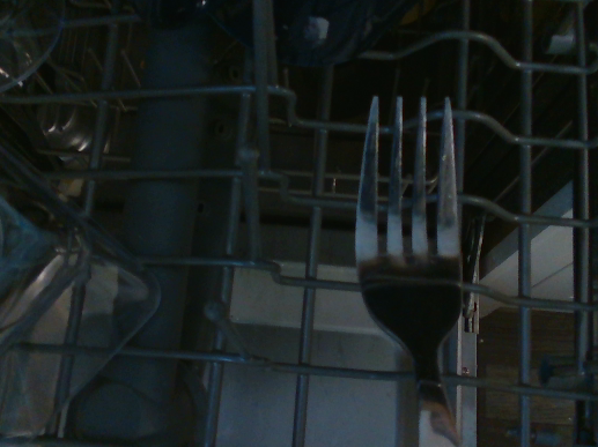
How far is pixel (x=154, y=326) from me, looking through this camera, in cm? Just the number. 23.1
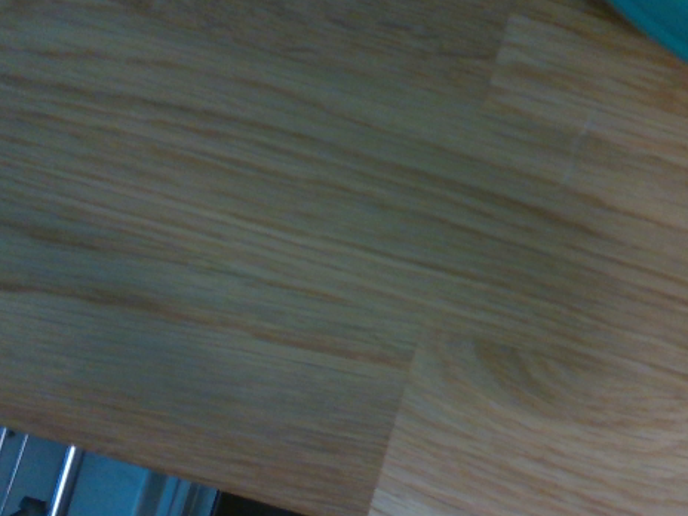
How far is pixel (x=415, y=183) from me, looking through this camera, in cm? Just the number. 24.3
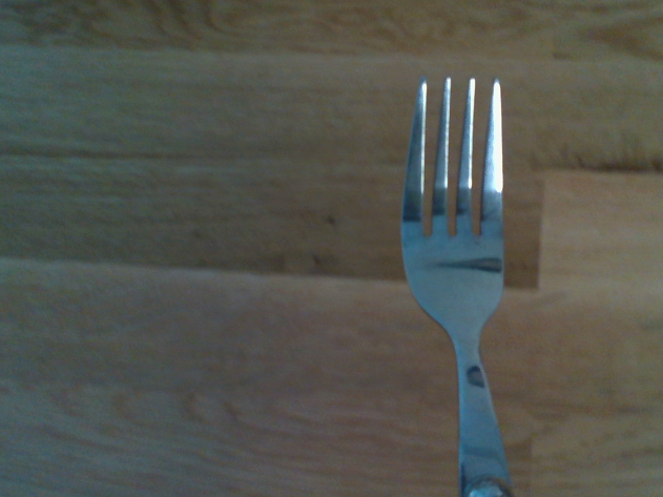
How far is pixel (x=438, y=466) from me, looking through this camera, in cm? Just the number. 22.8
